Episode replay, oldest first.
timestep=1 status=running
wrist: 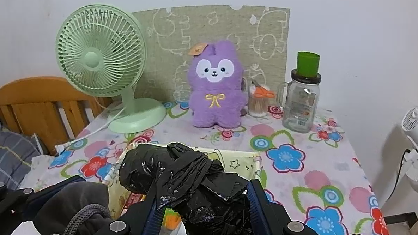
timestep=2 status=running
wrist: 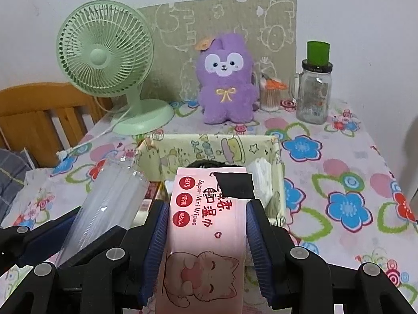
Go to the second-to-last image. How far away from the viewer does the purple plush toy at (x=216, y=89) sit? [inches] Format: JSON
{"value_in": 19.5}
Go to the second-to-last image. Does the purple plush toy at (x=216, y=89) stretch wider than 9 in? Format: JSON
{"value": false}
